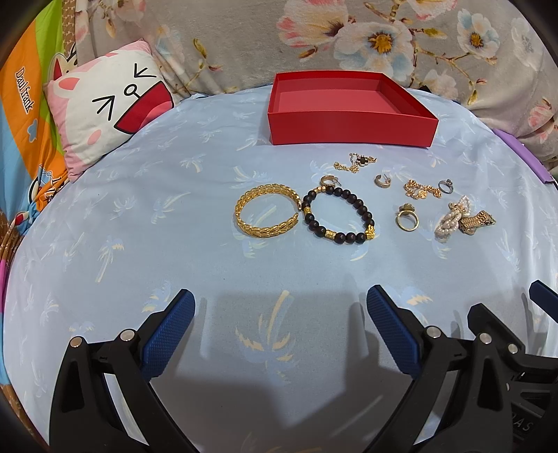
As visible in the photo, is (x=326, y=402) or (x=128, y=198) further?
(x=128, y=198)

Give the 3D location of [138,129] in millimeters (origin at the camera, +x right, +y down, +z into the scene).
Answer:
(-354, -244, 414)

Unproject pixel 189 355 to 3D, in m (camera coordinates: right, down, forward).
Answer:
(-0.056, 0.081, 0.108)

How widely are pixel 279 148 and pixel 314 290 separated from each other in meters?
0.199

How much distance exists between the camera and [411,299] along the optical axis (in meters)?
0.119

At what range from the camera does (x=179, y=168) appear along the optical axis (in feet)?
0.860

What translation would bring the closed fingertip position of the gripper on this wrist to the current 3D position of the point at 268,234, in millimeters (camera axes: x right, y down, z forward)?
(-8, -28, 36)

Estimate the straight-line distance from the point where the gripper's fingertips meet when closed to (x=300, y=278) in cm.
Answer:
1.8

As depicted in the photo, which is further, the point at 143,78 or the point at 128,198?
the point at 143,78

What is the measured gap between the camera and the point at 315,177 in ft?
0.713

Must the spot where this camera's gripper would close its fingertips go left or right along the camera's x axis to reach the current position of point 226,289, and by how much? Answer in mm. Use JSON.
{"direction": "left", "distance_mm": 36}

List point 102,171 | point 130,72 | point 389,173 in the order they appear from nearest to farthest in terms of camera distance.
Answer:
point 389,173, point 102,171, point 130,72

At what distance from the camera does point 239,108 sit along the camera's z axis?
1.304 ft

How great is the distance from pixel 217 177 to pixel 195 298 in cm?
14.5

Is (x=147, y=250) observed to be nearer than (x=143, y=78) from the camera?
Yes

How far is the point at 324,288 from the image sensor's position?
0.134 meters

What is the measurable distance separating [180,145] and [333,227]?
0.292 metres

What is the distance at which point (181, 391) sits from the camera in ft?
0.299

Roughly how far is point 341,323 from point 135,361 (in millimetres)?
110

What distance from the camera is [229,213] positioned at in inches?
7.50

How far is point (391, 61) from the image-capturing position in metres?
0.388

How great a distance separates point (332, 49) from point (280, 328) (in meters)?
0.605

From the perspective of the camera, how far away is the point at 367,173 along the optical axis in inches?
8.56

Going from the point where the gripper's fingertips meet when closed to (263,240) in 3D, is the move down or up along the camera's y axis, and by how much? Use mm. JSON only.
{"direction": "up", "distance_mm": 23}

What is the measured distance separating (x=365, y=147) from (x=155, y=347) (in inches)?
11.60

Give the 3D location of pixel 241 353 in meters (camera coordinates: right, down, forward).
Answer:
(-0.022, 0.076, 0.109)

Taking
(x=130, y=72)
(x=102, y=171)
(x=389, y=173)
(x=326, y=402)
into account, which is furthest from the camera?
(x=130, y=72)
